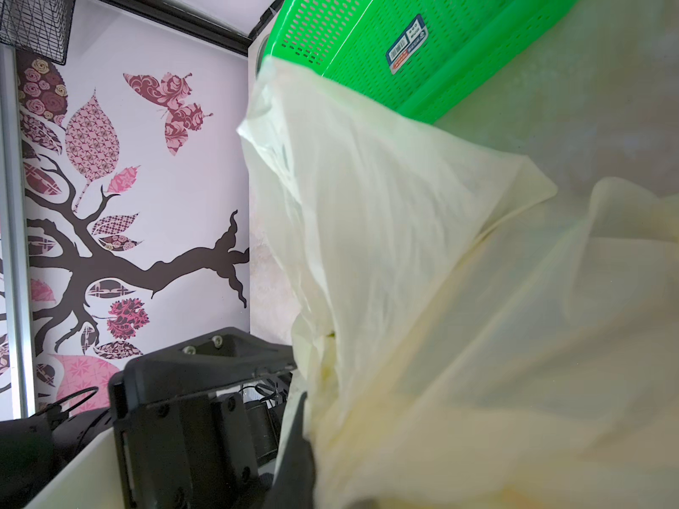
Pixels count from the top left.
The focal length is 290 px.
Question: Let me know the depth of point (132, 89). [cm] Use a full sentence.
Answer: The camera sees point (132, 89) at a depth of 56.3 centimeters.

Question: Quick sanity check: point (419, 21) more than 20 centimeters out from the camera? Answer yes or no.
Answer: yes

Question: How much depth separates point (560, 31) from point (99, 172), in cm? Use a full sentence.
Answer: Subtracting the depth of point (560, 31) from that of point (99, 172) gives 29.6 centimeters.

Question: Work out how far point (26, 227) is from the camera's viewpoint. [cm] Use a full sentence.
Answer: Point (26, 227) appears at a camera distance of 47.7 centimeters.

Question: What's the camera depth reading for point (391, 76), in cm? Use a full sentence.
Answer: The camera is separated from point (391, 76) by 36.4 centimeters.

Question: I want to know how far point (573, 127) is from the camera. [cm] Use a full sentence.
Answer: Point (573, 127) lies at roughly 24.5 centimeters from the camera.

